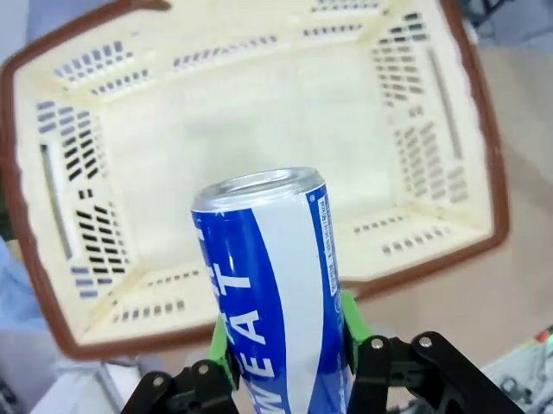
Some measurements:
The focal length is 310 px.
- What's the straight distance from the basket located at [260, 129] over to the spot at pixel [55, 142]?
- The spot at pixel [55, 142] lies at a distance from the basket located at [260, 129] of about 23.9 cm.
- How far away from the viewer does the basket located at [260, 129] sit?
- The basket located at [260, 129] is at a depth of 38.2 cm.
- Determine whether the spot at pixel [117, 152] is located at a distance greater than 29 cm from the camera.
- Yes
